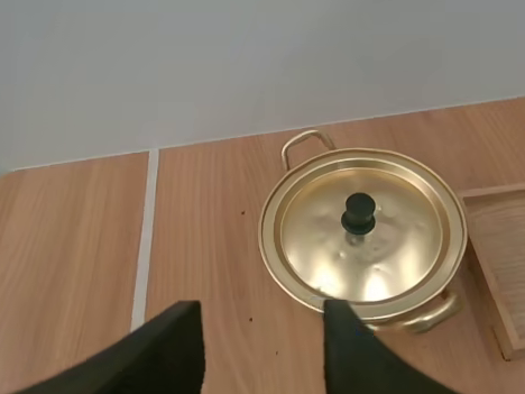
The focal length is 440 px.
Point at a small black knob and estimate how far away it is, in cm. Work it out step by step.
Pixel: (358, 220)
Edge pixels: (358, 193), (358, 234)
Size in pixels = 234 - 193 = 41 px
Physical size ≈ 3.2 cm
Distance = focal length * physical size / size in pixels = 440 * 3.2 / 41 = 34.3 cm
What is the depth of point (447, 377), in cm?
35.2
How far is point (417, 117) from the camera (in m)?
0.532
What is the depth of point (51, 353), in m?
0.386
